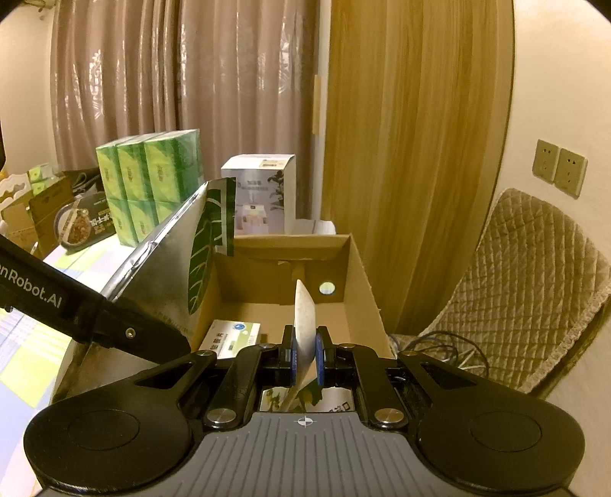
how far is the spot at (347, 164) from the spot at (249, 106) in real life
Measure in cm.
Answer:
~92.9 centimetres
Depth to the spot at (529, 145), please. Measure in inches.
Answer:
~19.6 inches
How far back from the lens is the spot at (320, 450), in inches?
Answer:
~1.8 inches
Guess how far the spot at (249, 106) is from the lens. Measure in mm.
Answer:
~1295 millimetres
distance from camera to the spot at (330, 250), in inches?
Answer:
~16.5 inches
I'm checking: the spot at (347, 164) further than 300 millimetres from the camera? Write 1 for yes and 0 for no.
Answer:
1
